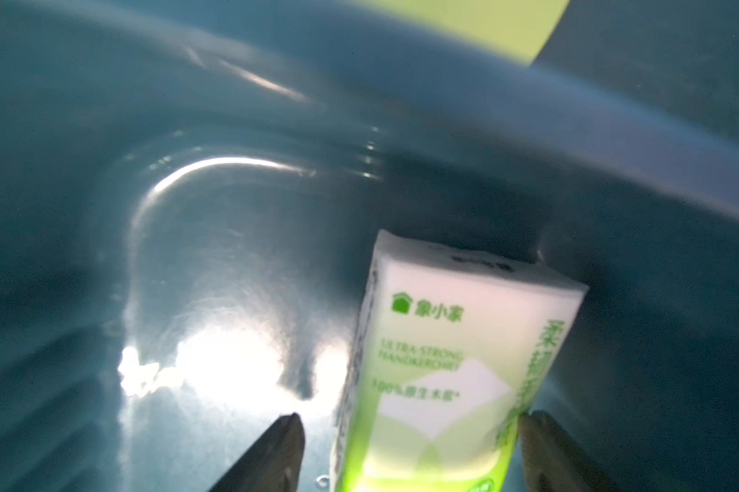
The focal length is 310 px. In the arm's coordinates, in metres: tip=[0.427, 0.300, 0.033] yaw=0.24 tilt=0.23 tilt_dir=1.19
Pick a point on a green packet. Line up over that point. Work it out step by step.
Green packet: pixel (466, 320)
Where the gripper would land: (405, 437)
Gap right in the image ≈ 0.012 m
Gap up in the image ≈ 0.043 m
Image right, in the arm's axes = (cos(yaw), sin(yaw)) = (cos(0.24), sin(0.24)) = (0.971, 0.238)
Image up, in the arm's axes = (-sin(yaw), cos(yaw)) = (-0.238, 0.971)
Move = gap right × image right + gap up × image up = 0.012 × (0.971, 0.238) + 0.043 × (-0.238, 0.971) = (0.001, 0.045) m
New position = tip + move = (0.427, 0.300) + (0.001, 0.045) = (0.428, 0.345) m
Distance to move = √(0.001² + 0.045²) = 0.045 m
Lined up before the move (within 0.02 m)? 0.045 ≥ 0.02, so no
